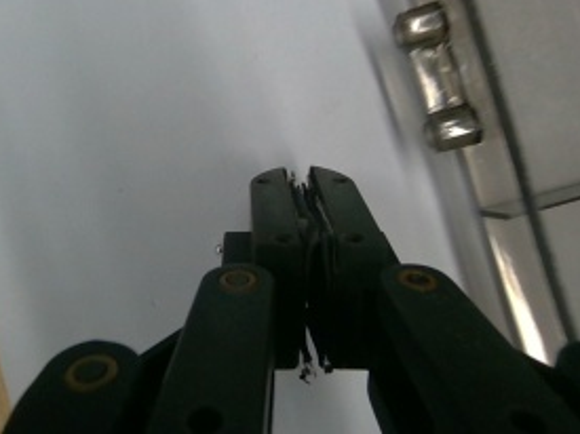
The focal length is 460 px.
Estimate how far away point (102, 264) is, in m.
0.130
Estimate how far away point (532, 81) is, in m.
0.122
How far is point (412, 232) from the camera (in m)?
0.124
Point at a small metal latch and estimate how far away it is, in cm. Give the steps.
Location: (454, 131)
Edge pixels: (415, 9), (458, 146)
Size in the image = sqrt((458 - 415)^2 + (146 - 9)^2) = 144 px
Actual size ≈ 3.3 cm
Distance = focal length * actual size / size in the image = 460 * 3.3 / 144 = 10.5 cm
